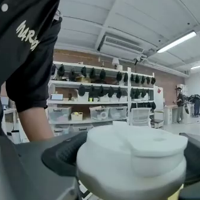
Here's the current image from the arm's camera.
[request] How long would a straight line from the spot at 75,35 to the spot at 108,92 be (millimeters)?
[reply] About 2008 mm.
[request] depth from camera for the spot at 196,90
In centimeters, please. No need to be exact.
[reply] About 321 cm.
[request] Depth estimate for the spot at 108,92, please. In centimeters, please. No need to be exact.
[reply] About 234 cm.
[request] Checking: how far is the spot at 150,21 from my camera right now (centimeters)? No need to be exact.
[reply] About 140 cm.
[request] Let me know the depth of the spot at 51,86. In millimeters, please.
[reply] About 2428 mm.
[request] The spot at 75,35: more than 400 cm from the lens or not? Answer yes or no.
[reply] No.
